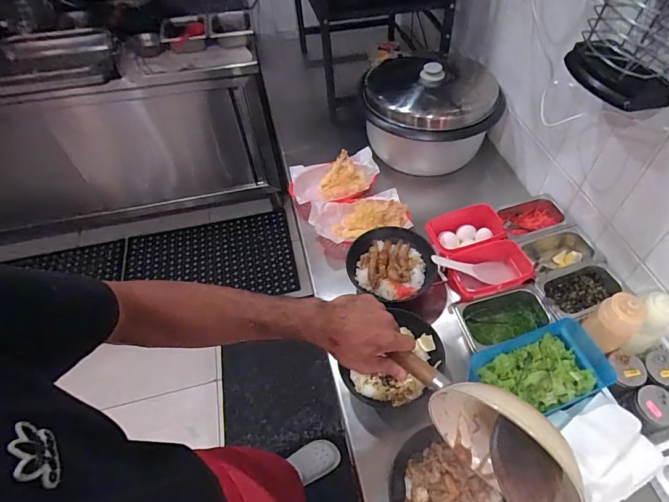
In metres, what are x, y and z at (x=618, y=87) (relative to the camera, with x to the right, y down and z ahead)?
(0.437, -0.252, 0.582)

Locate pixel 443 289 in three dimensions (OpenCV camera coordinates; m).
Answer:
(0.230, 0.081, 0.834)

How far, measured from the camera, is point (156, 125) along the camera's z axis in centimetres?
180.5

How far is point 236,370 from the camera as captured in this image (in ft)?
5.334

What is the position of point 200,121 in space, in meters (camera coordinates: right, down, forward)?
(-0.547, -0.534, 1.742)

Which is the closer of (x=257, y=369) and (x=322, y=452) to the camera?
(x=322, y=452)

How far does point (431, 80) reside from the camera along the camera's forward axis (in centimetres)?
98.5

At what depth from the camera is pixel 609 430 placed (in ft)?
1.869

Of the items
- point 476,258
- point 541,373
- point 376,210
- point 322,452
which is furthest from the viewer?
point 322,452

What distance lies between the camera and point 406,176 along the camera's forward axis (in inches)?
43.36

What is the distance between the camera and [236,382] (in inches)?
63.20

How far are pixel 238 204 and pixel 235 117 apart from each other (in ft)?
1.671

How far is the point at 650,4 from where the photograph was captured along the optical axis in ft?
1.878

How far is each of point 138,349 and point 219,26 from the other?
4.166ft

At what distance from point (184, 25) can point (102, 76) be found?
0.345 metres

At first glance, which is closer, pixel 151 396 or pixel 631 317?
pixel 631 317

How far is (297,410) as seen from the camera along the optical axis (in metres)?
1.520

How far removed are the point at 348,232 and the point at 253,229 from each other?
1281mm

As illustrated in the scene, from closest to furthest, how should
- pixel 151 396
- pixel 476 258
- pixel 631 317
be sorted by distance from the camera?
1. pixel 631 317
2. pixel 476 258
3. pixel 151 396

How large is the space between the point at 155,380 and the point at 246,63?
1.227 m

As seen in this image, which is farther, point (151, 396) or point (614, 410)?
point (151, 396)

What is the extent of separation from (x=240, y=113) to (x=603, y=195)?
1.374 m

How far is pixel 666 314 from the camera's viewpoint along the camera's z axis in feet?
1.958
